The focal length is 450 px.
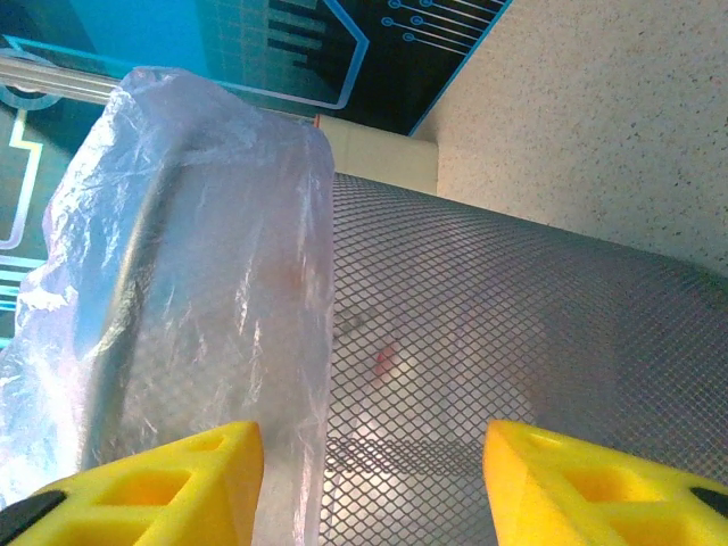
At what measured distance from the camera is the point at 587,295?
18.3 cm

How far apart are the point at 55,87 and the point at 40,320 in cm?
93.0

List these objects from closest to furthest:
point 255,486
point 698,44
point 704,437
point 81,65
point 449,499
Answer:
point 255,486
point 449,499
point 704,437
point 698,44
point 81,65

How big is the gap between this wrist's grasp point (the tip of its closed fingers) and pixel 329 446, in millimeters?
40

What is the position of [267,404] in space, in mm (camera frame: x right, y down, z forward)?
(-25, 32, 112)

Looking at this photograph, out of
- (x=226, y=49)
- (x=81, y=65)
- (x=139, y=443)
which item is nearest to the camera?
(x=139, y=443)

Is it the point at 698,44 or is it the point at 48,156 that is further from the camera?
the point at 48,156

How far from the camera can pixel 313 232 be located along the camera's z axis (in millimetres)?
133

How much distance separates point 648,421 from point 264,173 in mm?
164

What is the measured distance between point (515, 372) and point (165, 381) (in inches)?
4.32

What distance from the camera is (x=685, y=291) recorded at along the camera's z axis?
0.701ft

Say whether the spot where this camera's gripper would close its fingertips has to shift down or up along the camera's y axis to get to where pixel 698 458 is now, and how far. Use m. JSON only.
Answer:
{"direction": "down", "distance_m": 0.033}

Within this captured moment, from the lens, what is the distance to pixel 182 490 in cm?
6.3

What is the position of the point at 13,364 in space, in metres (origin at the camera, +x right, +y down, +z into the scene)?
(-0.096, 0.024, 0.120)

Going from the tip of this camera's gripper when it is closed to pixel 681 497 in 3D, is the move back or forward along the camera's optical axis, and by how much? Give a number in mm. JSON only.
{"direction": "back", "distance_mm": 33}

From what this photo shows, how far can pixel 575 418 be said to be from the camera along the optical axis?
0.504 ft

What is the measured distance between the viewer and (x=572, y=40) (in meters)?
0.406

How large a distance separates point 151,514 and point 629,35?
41.9cm

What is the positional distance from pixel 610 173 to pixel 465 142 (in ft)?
1.003

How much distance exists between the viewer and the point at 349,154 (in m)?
0.682

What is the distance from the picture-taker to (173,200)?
0.423ft

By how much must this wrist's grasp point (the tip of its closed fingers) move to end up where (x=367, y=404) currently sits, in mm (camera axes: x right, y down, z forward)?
(-1, 4, 42)

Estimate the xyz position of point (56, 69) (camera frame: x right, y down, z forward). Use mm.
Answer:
(-568, -381, 809)

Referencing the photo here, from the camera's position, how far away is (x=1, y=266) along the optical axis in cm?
79.1

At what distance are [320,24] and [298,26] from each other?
3.5 centimetres

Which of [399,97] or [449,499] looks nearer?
[449,499]

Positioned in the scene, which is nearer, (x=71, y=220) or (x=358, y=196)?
(x=71, y=220)
